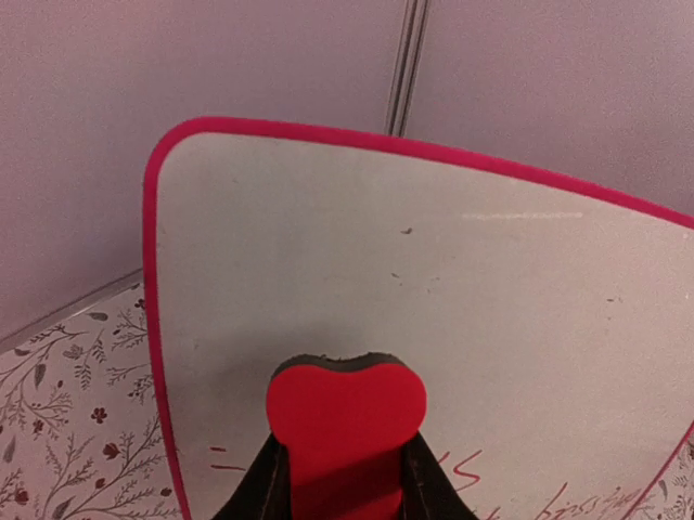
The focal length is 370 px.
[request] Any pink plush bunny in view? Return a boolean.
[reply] False
